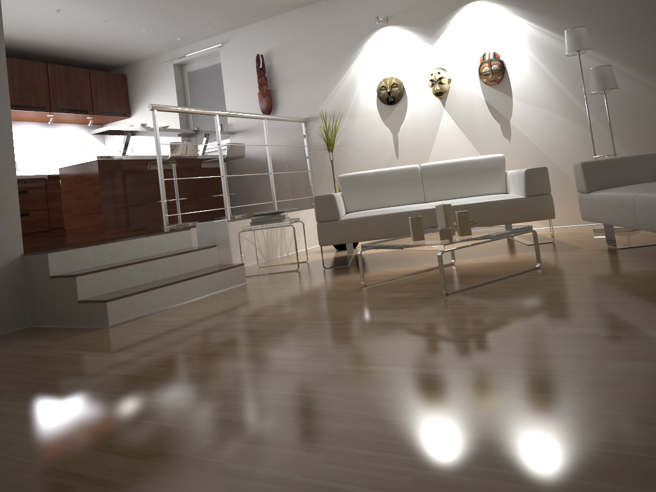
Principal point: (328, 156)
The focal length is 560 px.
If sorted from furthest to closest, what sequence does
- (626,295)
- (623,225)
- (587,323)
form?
(623,225) > (626,295) > (587,323)

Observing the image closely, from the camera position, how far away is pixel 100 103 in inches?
304

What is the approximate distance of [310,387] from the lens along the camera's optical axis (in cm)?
171

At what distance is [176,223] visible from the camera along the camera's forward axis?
582 cm

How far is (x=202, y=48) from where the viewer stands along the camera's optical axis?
7.42 meters

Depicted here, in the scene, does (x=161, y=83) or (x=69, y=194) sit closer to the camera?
(x=69, y=194)

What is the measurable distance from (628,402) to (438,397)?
0.46m

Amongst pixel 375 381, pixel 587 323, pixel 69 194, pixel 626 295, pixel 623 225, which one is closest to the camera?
pixel 375 381

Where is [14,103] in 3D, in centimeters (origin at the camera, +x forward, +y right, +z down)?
(668, -373, -63)

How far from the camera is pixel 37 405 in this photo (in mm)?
1877

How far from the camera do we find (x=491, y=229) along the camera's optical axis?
10.9 ft

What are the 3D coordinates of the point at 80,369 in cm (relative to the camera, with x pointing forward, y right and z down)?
(228, -101, 87)

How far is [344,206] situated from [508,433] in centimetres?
360

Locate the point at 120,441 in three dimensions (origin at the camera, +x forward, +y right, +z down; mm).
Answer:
(1484, -550, 755)

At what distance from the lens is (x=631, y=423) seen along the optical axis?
1.22 m

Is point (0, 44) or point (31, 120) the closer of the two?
point (0, 44)

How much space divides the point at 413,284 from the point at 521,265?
0.71 m

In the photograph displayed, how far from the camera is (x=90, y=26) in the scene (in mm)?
6365

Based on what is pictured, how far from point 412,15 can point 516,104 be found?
1454mm

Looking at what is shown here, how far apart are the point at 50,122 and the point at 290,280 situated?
15.6 ft

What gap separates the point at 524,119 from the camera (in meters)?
5.34

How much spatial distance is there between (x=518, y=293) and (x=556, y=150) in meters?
2.90

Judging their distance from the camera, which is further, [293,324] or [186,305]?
[186,305]
